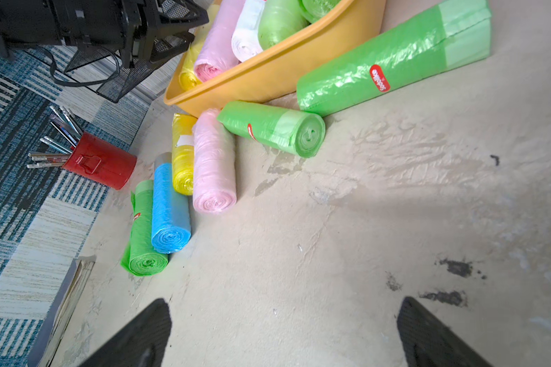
[request] If the yellow roll located at (189, 81) were pushed to the right in the image, would it end up nearer the photo's centre?
[reply] yes
[request] Which is nearer to bumping into the top border of the picture: the green roll located at (292, 130) or the blue roll located at (171, 220)?
[reply] the green roll
[request] If the green roll located at (292, 130) is to end up where the blue roll located at (171, 220) is now, must it go right or left in the camera view?
[reply] left
[request] Where would you grab the yellow roll located at (189, 81), its right or left side, to pull it out toward the nearest side edge of the image?
[reply] left
[request] A box must be placed so both the green roll located at (292, 130) and the blue roll located at (171, 220) are to its left in the image. Which one should it sit just beside, the green roll located at (292, 130) or the blue roll located at (171, 220)?
[reply] the green roll
